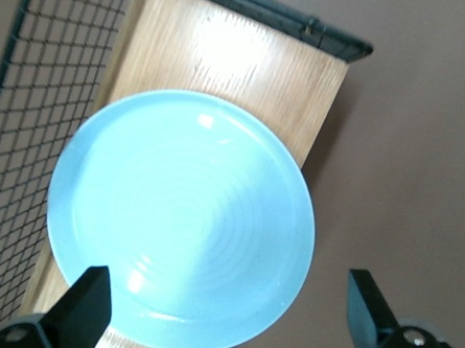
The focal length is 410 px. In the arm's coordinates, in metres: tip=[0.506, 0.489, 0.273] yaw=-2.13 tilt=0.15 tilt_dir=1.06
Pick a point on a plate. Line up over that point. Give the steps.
Plate: at (177, 192)
Going straight down, the gripper lands at: (266, 198)
Error right in the picture ≈ -0.062 m
Error up in the picture ≈ 0.003 m
Picture right, in the arm's axes = (cos(yaw), sin(yaw)) = (cos(-2.13), sin(-2.13)) = (-0.531, -0.848)
Picture up, in the arm's axes = (-sin(yaw), cos(yaw)) = (0.848, -0.531)
Move = error right × picture right + error up × picture up = -0.062 × (-0.531, -0.848) + 0.003 × (0.848, -0.531) = (0.035, 0.051) m
New position = tip + move = (0.506, 0.489) + (0.035, 0.051) = (0.541, 0.540) m
Distance to move = √(0.035² + 0.051²) = 0.062 m
Lined up already (within 0.02 m)? 0.062 ≥ 0.02, so no
